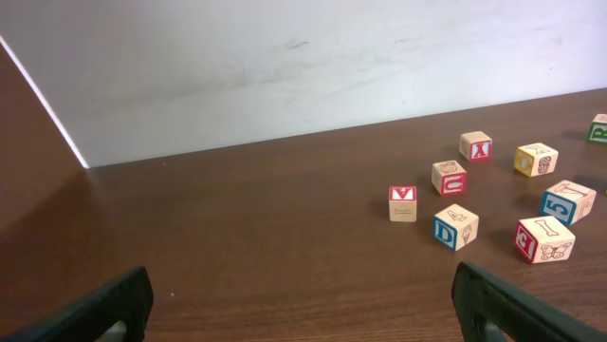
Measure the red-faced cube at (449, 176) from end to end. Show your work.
True span ≈ 4.2 cm
Edges: (449, 161), (449, 194)
Span in pixels = 194 − 161 = 33 px
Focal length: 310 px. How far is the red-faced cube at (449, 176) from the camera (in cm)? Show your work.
Distance from the camera = focal length × true span ÷ span in pixels = 310 × 4.2 ÷ 33 = 39.5 cm
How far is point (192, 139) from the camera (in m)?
0.658
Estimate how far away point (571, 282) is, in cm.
25.9
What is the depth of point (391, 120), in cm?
62.3
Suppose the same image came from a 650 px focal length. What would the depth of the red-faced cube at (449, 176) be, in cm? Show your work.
Distance from the camera = focal length × true span ÷ span in pixels = 650 × 4.2 ÷ 33 = 82.7 cm
